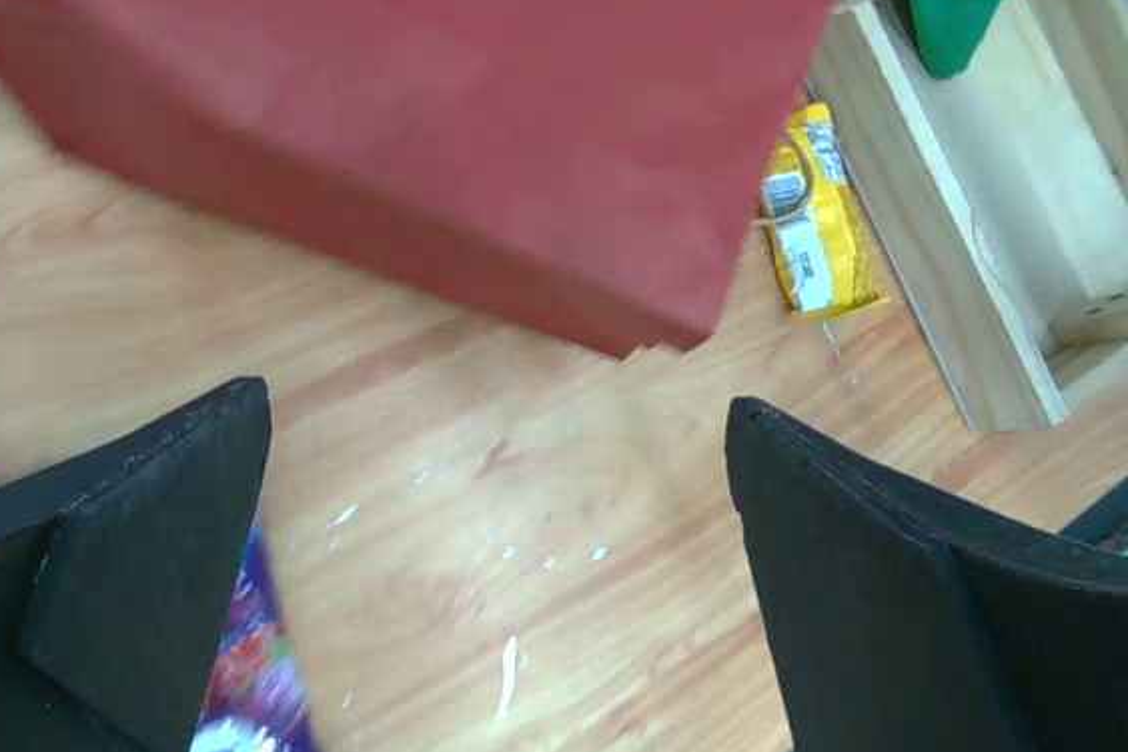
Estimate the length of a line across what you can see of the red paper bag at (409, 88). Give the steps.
Physical span ≈ 27.6 cm
Edges: (9, 88), (794, 88)
Apparent span = 794 - 9 = 785 px
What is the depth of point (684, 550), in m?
0.401
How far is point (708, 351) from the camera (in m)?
0.427
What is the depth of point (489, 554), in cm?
36.9
